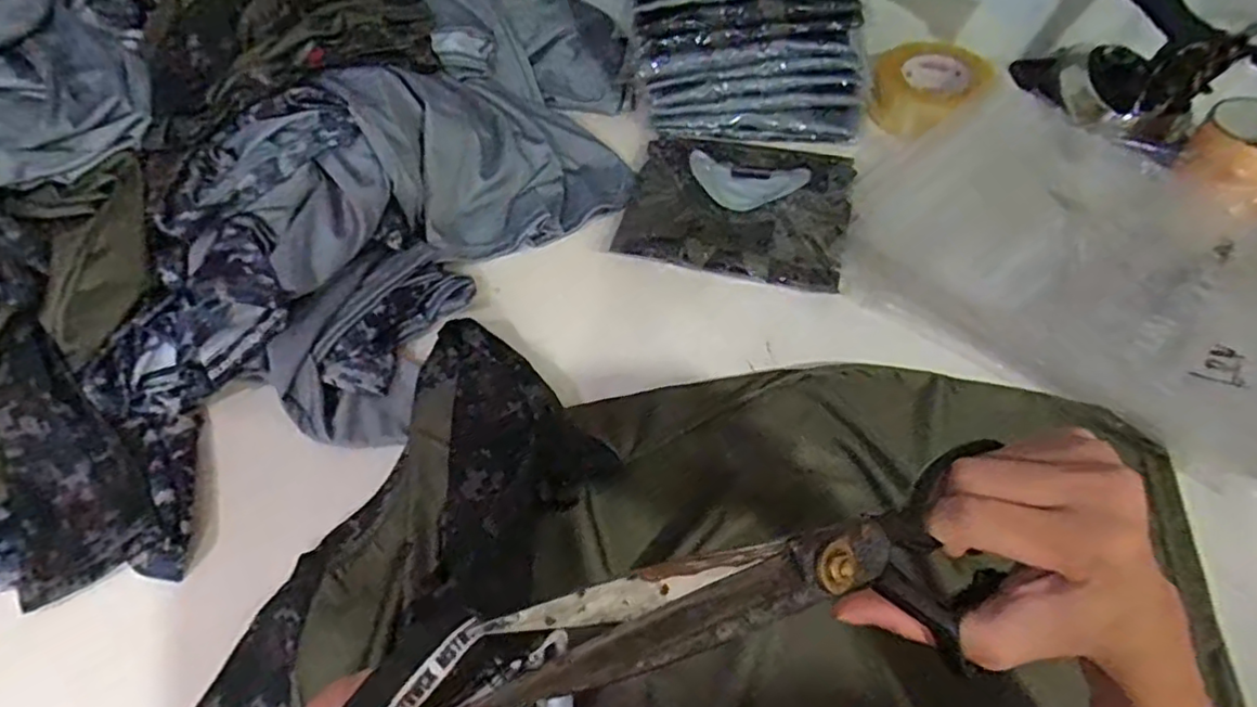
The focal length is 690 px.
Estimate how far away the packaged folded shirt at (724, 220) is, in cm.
71.4
